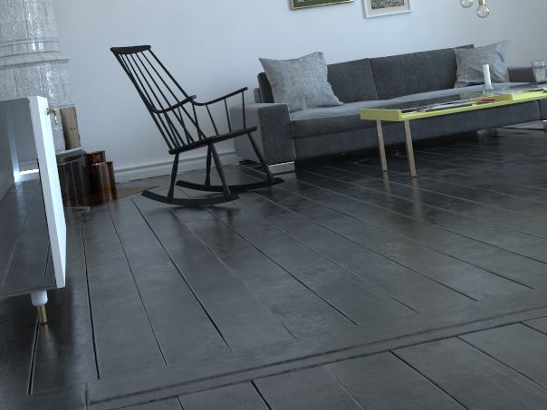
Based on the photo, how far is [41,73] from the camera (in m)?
5.58

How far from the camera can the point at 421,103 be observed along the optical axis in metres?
8.10

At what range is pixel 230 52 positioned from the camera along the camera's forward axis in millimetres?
6557

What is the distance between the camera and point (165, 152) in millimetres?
6527

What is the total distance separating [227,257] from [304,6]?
3.95 metres

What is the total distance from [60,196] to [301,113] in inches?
103

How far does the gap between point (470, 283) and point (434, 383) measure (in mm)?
725

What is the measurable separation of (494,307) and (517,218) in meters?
1.12

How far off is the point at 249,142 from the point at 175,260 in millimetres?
2743

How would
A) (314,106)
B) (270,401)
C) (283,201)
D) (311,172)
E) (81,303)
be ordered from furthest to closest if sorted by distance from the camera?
1. (314,106)
2. (311,172)
3. (283,201)
4. (81,303)
5. (270,401)

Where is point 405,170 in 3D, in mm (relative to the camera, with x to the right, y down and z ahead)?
(800, -215, 4931)

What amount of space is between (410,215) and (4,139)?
6.01ft

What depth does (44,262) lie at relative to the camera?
251 cm

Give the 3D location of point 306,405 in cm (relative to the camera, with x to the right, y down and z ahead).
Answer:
(7, 41, 174)

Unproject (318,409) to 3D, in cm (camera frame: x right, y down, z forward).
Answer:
(9, 41, 171)

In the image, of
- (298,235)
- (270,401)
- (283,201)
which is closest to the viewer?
(270,401)

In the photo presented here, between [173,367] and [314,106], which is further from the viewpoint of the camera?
[314,106]

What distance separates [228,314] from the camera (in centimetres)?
245

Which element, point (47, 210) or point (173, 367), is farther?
point (47, 210)

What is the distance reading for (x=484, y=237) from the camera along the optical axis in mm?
2988

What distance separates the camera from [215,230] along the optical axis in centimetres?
383

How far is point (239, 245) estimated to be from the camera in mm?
3403

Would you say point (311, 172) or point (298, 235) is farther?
point (311, 172)
